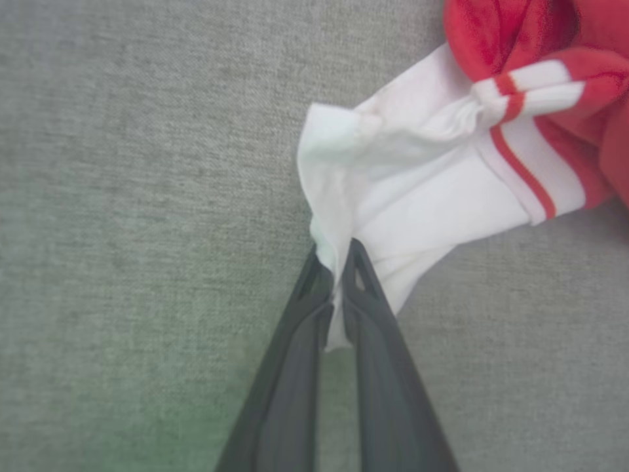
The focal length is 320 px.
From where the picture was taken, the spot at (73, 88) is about 10.4 centimetres away.
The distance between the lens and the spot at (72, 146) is 10.2 centimetres.
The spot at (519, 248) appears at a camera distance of 10.9 centimetres.
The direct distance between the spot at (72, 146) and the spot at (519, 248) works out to 15.0 centimetres.
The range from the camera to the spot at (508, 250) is 10.8 centimetres.
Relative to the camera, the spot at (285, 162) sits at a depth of 10.5 centimetres.
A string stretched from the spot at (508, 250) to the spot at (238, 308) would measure 9.4 centimetres.
